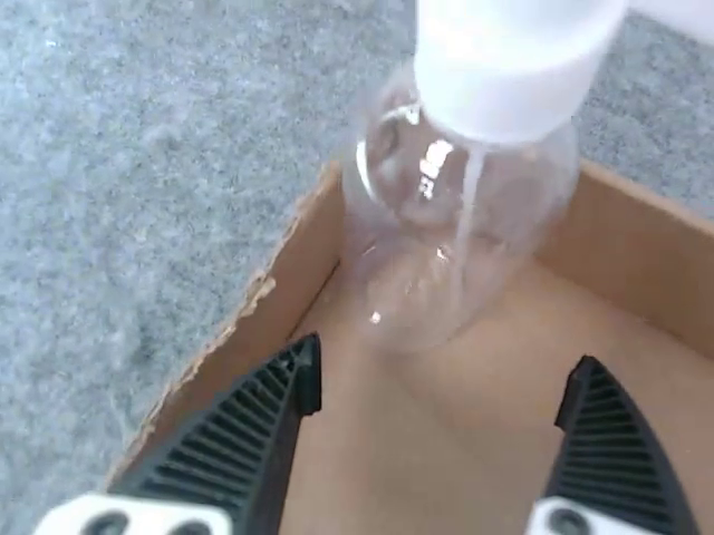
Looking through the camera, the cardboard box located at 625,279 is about 0.16 metres away.
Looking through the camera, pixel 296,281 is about 0.14 metres away.
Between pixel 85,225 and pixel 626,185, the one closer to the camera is pixel 626,185.
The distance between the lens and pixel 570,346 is 0.17 metres.
